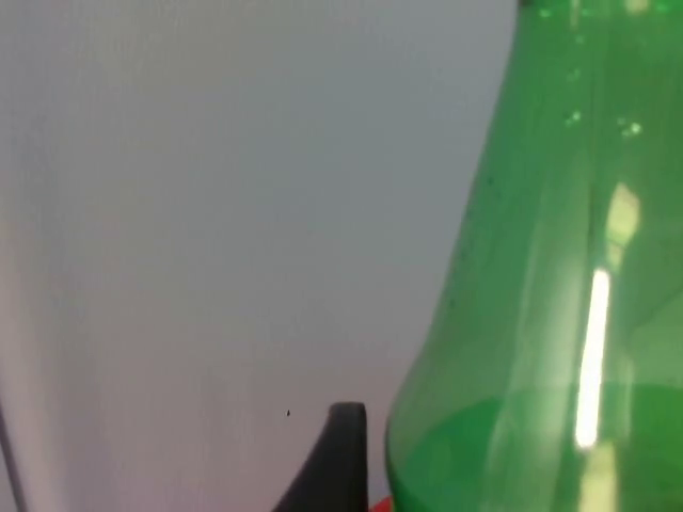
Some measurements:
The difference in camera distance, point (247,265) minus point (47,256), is 6 centimetres.
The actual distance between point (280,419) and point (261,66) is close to 15 centimetres.
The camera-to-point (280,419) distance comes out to 29 centimetres.
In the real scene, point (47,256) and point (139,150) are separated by 4 centimetres, point to point.
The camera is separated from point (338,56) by 27 centimetres.
